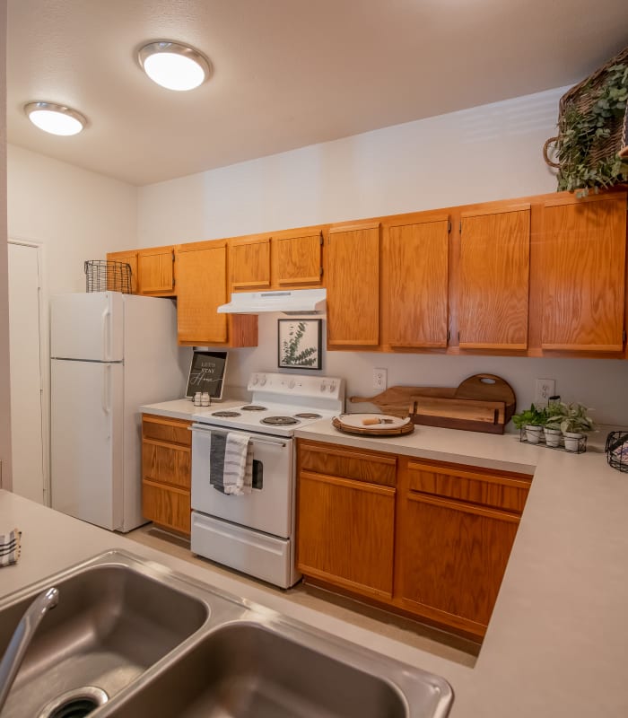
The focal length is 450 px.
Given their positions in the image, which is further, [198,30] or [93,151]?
[93,151]

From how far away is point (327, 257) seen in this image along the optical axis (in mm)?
2713

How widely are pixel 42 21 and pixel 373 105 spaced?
1.62 metres

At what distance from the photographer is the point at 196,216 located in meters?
3.73

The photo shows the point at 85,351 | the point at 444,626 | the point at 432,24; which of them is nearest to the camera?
the point at 432,24

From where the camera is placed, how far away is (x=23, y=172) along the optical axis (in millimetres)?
3215

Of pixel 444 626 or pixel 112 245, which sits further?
pixel 112 245

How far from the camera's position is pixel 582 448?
2020 millimetres

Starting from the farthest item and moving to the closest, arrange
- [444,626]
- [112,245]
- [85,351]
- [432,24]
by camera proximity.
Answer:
1. [112,245]
2. [85,351]
3. [444,626]
4. [432,24]

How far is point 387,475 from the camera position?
2.23 metres

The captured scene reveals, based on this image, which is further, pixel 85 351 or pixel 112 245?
pixel 112 245

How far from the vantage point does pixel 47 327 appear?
339cm

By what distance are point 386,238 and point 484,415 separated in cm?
111

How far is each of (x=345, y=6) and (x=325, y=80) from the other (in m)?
0.53

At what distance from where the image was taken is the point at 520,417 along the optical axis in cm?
223

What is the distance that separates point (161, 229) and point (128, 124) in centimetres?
119

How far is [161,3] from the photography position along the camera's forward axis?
1791 millimetres

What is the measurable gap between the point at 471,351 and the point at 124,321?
232 centimetres

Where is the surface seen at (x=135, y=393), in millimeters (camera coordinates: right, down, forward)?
(-1298, 251, 3270)

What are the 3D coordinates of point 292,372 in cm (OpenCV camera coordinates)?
(-16, 9, 325)

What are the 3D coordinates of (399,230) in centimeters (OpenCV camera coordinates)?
(47, -71, 247)

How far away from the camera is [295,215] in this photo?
3.22 metres

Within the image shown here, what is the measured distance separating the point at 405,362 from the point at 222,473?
128cm
